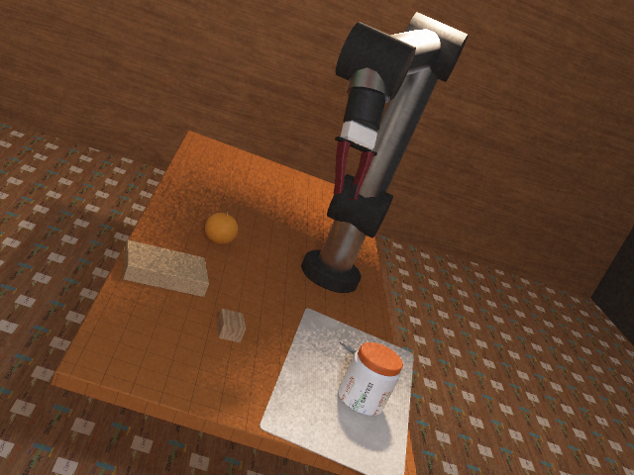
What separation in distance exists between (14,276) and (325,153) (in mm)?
1864

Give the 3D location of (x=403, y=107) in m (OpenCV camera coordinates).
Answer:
(0.184, -0.277, 1.657)

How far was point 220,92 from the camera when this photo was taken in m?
3.820

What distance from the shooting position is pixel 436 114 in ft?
13.246

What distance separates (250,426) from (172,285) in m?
0.386

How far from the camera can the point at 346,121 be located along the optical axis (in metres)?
1.441

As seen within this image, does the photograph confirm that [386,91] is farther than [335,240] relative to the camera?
No

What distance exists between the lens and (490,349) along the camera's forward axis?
11.570ft

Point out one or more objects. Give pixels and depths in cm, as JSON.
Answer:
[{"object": "block", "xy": [231, 326], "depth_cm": 142.4}]

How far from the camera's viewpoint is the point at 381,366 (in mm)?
1345

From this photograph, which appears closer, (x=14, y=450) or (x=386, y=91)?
(x=386, y=91)

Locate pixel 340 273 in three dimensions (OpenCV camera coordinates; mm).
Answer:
(54, 83, 1799)

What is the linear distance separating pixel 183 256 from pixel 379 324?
460 mm

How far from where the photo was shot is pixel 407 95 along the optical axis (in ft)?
5.412

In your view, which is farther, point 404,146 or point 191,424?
point 404,146

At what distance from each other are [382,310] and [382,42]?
645 mm

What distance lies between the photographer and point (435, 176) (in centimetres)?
419.7

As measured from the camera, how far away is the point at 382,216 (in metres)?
1.741
